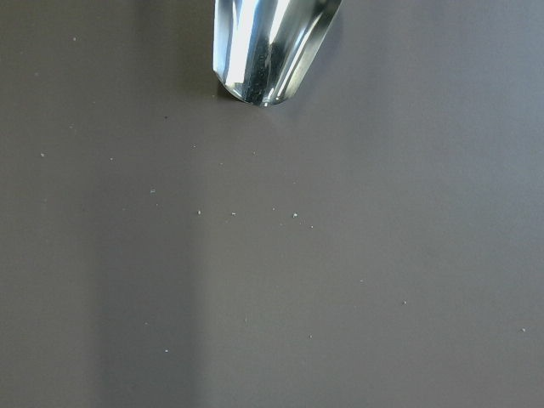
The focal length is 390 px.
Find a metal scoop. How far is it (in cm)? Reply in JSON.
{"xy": [267, 40], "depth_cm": 30.1}
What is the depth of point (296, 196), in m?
0.331
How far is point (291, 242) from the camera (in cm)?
33.2
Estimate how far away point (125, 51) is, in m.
0.322
